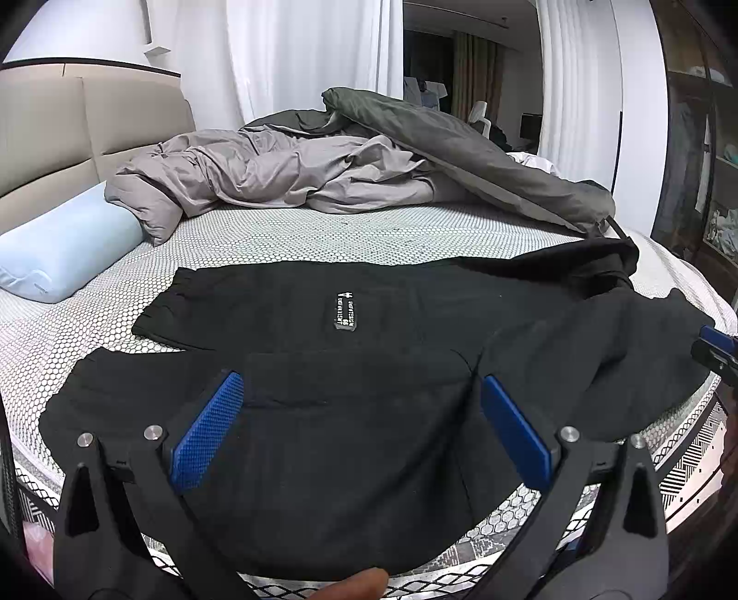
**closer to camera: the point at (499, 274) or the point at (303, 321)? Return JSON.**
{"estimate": "point at (303, 321)"}

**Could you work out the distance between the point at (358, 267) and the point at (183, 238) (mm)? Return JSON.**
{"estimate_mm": 441}

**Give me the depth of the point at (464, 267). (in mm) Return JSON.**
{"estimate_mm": 454}

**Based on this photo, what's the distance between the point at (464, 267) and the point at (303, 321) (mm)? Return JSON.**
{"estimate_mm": 286}

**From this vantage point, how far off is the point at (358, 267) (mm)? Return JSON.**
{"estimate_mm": 440}

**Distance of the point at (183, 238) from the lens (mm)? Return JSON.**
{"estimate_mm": 569}

